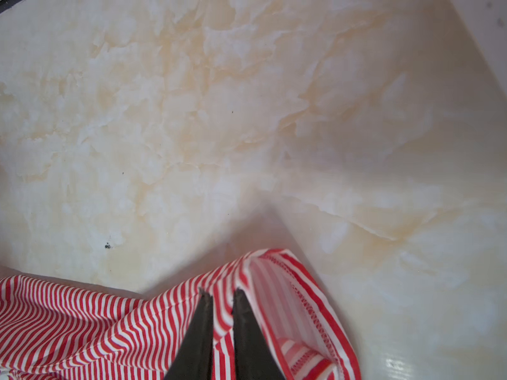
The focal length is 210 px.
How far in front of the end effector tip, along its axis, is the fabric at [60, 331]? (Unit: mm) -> 89 mm
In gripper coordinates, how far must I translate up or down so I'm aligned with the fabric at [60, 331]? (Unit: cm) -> down: 17.1 cm
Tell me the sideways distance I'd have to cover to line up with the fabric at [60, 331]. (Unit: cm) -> left: 19.5 cm
